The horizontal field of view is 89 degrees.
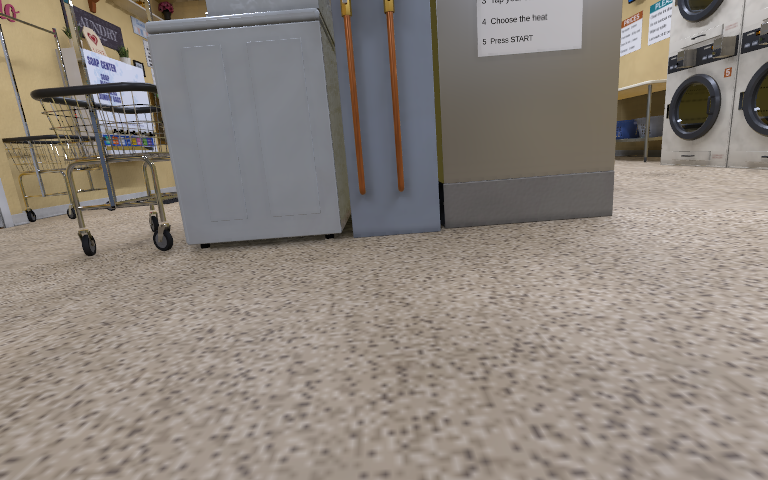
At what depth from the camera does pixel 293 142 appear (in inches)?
63.51

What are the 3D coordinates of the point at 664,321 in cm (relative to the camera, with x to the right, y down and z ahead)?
(53.3, 15.5, 74.4)

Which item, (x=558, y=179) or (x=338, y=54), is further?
(x=558, y=179)

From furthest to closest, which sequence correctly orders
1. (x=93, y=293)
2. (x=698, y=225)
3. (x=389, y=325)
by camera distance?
1. (x=698, y=225)
2. (x=93, y=293)
3. (x=389, y=325)

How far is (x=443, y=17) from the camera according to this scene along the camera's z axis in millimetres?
1559

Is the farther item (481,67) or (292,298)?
(481,67)

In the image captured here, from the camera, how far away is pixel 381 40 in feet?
5.020

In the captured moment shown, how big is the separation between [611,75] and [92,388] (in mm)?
1952

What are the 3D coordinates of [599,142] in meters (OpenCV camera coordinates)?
(0.919, -0.416, 1.669)

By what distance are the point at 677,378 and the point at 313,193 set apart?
4.489 ft

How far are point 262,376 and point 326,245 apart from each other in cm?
96.7

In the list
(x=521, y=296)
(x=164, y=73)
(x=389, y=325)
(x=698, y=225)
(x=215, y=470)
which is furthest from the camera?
(x=164, y=73)

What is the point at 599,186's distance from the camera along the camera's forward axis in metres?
1.705

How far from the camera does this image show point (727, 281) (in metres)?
0.910

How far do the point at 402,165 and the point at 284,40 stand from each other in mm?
668

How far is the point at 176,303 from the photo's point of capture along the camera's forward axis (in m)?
1.058

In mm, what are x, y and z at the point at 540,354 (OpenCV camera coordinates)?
(265, 194, 663)

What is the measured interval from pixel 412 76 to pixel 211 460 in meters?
1.455

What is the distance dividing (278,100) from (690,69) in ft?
13.009

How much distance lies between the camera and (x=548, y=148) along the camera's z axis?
5.489ft

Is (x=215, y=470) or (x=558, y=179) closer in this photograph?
(x=215, y=470)

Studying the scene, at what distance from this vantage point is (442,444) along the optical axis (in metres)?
0.480

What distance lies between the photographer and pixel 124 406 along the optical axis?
0.610 metres
